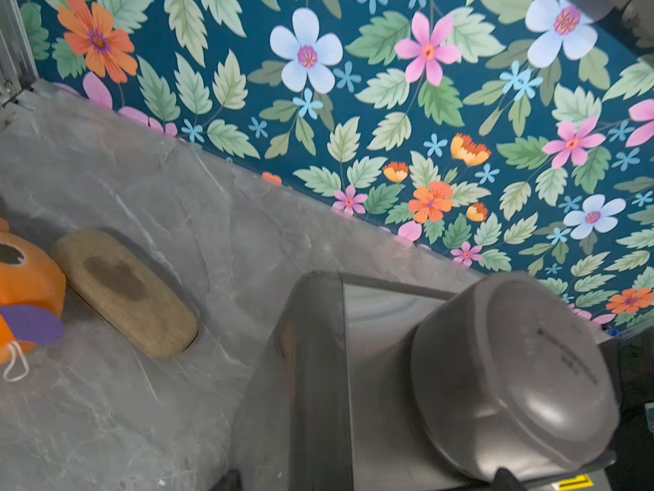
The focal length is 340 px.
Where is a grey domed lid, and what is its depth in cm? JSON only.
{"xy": [545, 371], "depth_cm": 11.7}
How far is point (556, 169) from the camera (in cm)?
51.7
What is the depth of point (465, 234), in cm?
63.0
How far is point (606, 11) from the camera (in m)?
0.371
